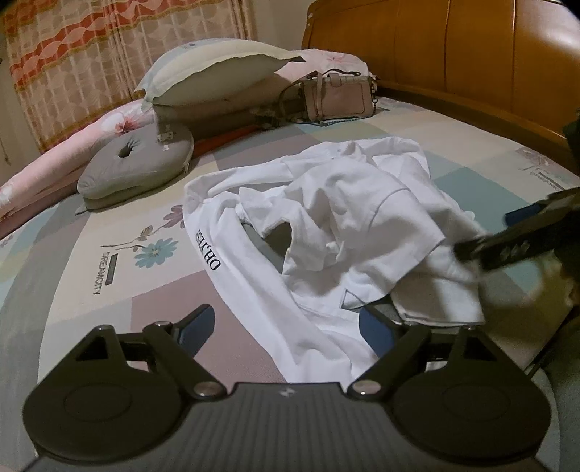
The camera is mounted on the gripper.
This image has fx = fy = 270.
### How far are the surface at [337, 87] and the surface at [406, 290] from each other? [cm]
Approx. 67.0 centimetres

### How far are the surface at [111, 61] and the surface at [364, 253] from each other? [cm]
Approx. 252.3 centimetres

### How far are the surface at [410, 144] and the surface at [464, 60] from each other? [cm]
Approx. 49.7 centimetres

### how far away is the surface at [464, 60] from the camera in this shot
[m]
Approx. 0.545 metres

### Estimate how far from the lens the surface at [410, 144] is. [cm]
Approx. 44.2 centimetres

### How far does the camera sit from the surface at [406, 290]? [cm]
Approx. 23.3 centimetres

